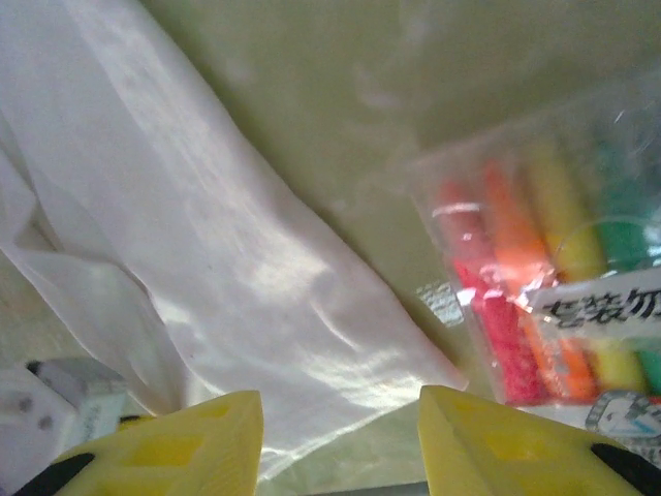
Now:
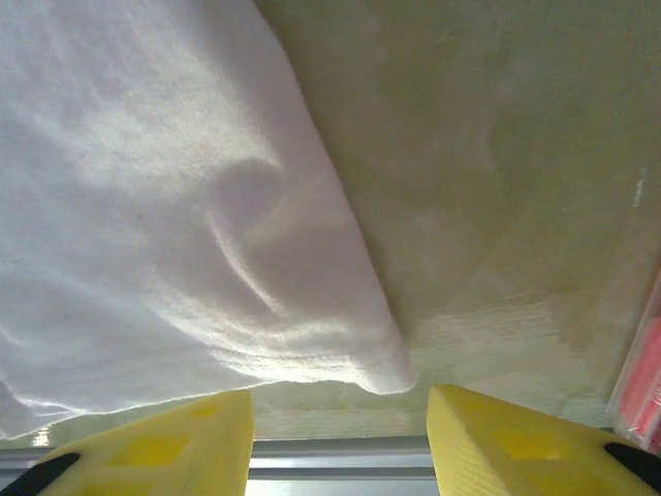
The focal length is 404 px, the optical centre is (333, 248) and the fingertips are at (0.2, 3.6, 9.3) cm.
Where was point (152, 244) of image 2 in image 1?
[294, 330]
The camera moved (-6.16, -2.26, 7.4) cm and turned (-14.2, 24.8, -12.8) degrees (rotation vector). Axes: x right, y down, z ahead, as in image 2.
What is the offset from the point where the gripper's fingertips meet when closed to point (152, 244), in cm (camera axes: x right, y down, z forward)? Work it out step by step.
Match in image 1: (294, 330)
Lens distortion: small
Without the rotation = (294, 330) rotated by (14.2, -24.8, 12.8) degrees = (91, 199)
Shift in x = 91 - 152 = -61 px
Pixels from centre = 91 - 333 = -242 px
Depth = (focal length · move right - pixels from centre · move ahead) / shift = (404 · (-6.16) - (-242) · 7.4) / (-61) = (-2488.64 - (-1790.8)) / (-61) = -697.84 / (-61) = 11.4 cm
Right of the camera = (x - centre x) · depth / focal length = (152 - 333) · 11.4 / 404 = -5.1 cm
Down from the camera = (y - centre y) · depth / focal length = (244 - 248) · 11.4 / 404 = -0.1 cm
Offset = (right, down, depth) - fingertips = (-5.1, -0.1, 11.4) - (0.2, 3.6, 9.3) = (-5.3, -3.7, 2.1) cm
If I closed now, would that point be between the fingertips? no
